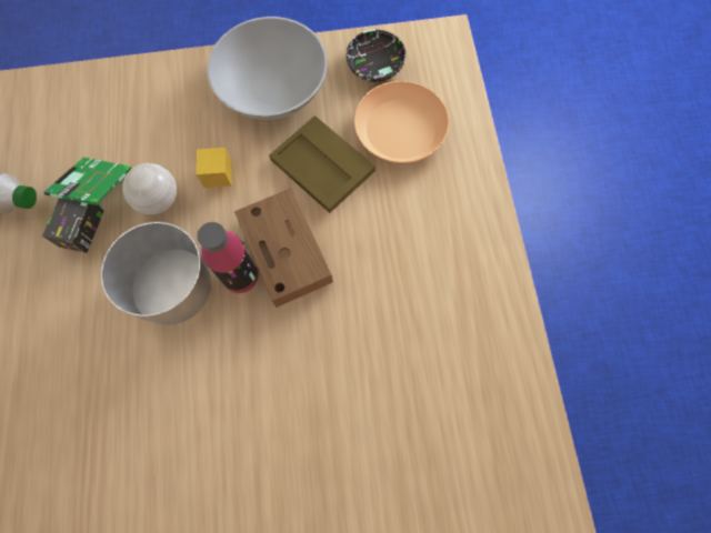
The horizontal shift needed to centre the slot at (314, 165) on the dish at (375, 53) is 7.9 in.
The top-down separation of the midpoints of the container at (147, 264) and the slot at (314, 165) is 9.7 in.
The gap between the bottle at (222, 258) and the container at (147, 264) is 0.3 in.
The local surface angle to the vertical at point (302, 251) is 90 deg.
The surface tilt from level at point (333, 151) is 1 deg.
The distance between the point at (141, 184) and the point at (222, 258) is 7.0 in.
